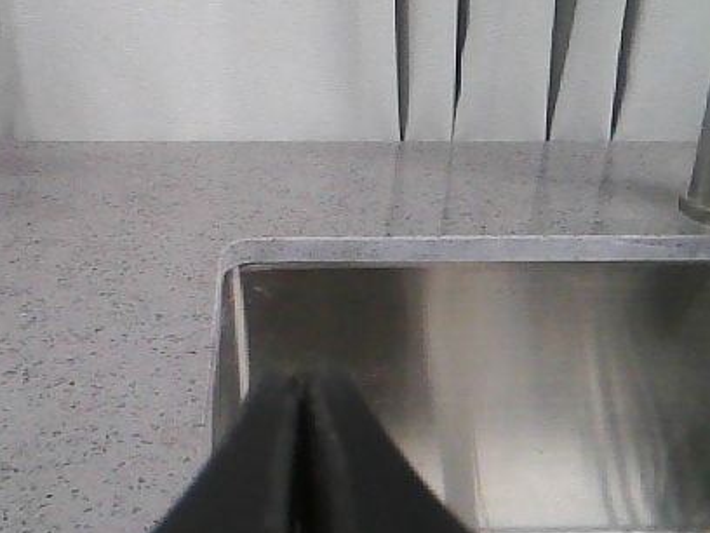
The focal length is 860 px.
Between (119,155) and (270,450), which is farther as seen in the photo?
(119,155)

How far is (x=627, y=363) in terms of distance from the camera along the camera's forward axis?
519 millimetres

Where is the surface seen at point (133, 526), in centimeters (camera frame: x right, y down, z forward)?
(-6.9, 8.1, 27.0)

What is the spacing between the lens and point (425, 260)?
0.47 meters

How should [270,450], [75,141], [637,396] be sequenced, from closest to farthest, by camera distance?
[270,450] → [637,396] → [75,141]

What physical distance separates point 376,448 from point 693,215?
473 mm

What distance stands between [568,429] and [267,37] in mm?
338

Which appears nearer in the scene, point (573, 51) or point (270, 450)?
point (270, 450)

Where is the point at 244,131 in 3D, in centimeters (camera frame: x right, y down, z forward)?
(-8.3, -10.2, 63.0)

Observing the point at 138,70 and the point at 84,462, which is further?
the point at 138,70

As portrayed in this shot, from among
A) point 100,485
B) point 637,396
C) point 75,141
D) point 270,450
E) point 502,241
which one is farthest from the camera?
point 75,141

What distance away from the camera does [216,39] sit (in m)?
0.61

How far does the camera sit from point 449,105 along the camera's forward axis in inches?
25.30

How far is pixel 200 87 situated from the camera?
0.62 m

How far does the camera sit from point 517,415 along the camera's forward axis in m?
0.54

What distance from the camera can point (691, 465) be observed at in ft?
1.87

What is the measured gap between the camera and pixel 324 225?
1.619 feet

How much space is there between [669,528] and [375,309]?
0.26 m

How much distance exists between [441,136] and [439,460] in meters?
0.24

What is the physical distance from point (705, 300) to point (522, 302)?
103 mm

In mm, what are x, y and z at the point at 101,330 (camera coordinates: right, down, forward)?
(-112, 28, 375)

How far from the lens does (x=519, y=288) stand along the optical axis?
1.595 ft
